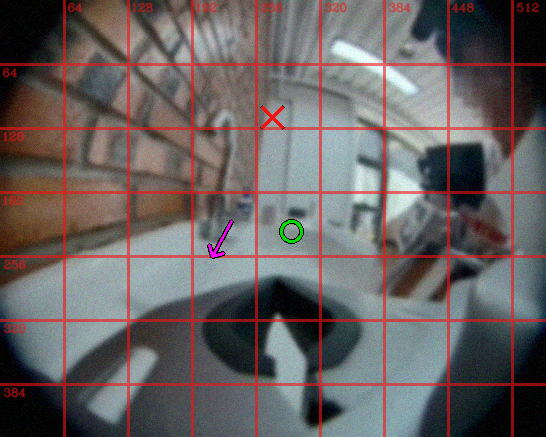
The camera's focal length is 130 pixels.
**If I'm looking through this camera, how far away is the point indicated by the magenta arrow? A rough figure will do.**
21 centimetres.

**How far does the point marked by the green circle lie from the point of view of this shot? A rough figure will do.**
56 centimetres.

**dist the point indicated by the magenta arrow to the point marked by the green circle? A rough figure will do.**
40 centimetres.

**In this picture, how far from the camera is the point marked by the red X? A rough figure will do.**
129 centimetres.

